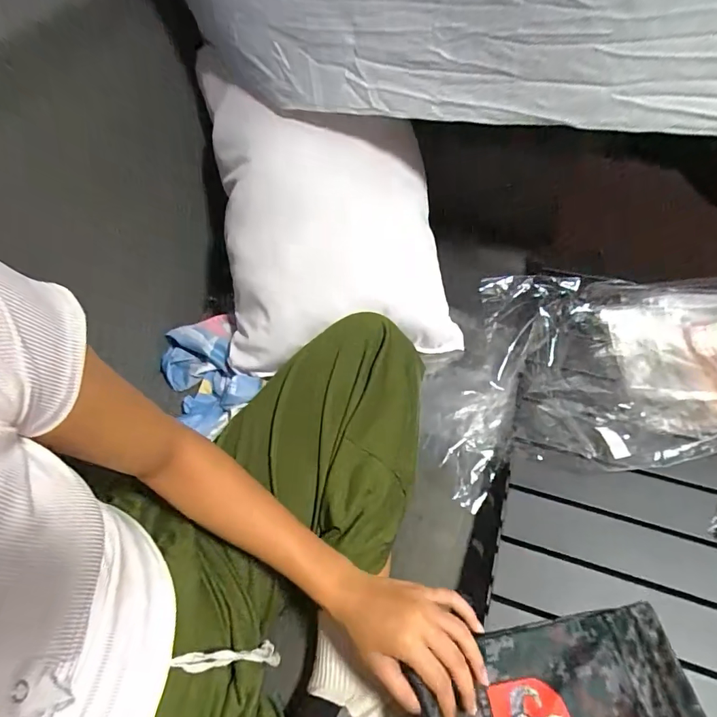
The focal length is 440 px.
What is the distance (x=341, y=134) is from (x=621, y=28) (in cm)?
31.1

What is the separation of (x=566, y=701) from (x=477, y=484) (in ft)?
0.706

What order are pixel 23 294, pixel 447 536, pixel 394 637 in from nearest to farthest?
pixel 23 294 < pixel 394 637 < pixel 447 536

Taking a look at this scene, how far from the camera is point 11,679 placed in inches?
7.65

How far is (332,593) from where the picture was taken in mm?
386

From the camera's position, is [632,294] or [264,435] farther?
[632,294]

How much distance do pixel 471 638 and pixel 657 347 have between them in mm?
418

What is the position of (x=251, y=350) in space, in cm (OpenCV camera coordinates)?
(-14.3, -1.0, 58.5)

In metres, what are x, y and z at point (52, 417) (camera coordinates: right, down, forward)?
(-0.176, 0.034, 0.251)

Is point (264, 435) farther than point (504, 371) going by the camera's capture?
No

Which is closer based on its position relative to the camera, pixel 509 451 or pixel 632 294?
pixel 509 451

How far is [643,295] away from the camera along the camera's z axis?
0.598 meters

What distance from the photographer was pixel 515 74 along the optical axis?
48.9 cm

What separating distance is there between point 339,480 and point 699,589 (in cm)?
36.6

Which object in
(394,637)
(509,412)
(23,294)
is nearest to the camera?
(23,294)

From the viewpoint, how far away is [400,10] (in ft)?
1.485

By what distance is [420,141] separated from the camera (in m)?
0.616

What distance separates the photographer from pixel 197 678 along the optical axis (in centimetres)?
35.6

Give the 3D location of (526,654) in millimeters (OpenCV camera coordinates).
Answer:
(153, 271, 401)

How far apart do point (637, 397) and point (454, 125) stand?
39.9cm

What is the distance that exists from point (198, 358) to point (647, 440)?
588 millimetres

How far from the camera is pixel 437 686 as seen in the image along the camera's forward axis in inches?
13.71

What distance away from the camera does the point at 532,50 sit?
0.471 metres
